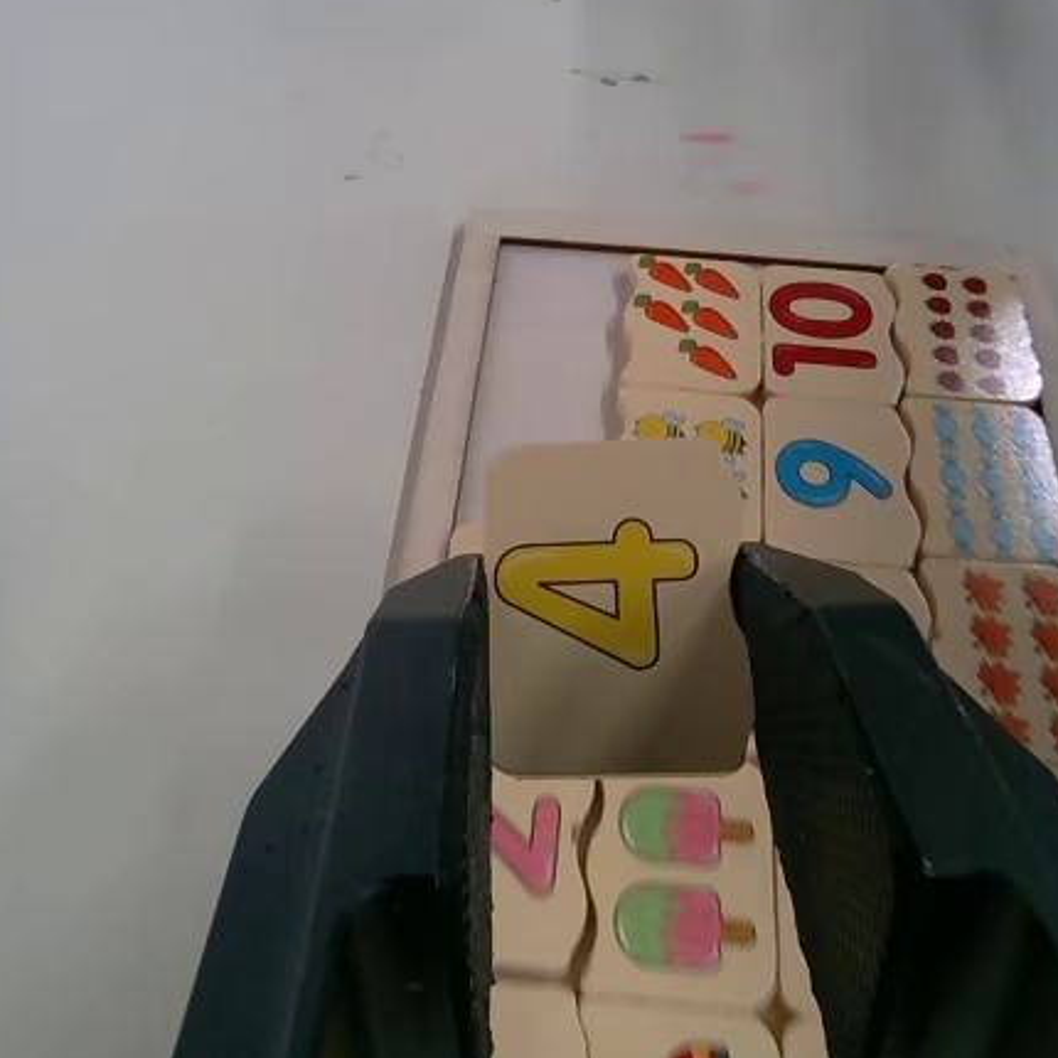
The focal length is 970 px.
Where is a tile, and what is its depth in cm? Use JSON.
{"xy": [982, 473], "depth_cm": 18.2}
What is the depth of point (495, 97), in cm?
24.5
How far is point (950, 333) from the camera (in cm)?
20.1
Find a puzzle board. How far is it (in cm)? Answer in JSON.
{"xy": [584, 330], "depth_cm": 20.3}
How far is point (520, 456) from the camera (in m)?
0.104
